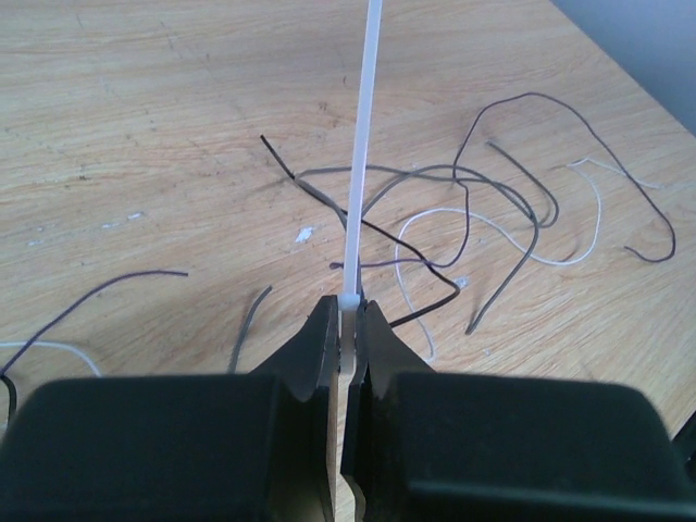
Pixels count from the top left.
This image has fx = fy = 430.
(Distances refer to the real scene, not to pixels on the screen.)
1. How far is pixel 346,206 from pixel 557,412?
approximately 0.284 metres
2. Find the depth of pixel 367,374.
approximately 0.081 metres
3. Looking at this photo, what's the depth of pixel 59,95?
approximately 0.287 metres
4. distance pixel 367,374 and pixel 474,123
approximately 0.377 metres
